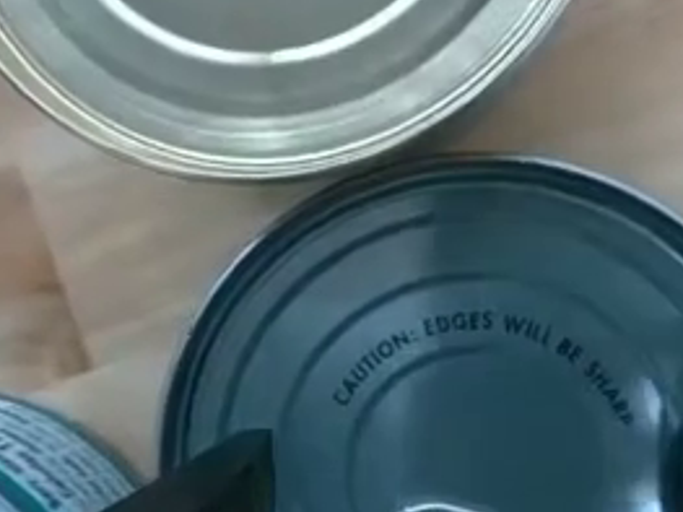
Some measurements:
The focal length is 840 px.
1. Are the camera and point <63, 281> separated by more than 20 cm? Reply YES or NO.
NO.
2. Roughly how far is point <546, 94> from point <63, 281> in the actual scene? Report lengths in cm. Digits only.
8.5
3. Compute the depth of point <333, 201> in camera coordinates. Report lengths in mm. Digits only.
102
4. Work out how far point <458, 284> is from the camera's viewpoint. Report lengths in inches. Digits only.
3.9
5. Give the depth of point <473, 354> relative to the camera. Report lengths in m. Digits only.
0.100
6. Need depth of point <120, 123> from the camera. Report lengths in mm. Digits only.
95
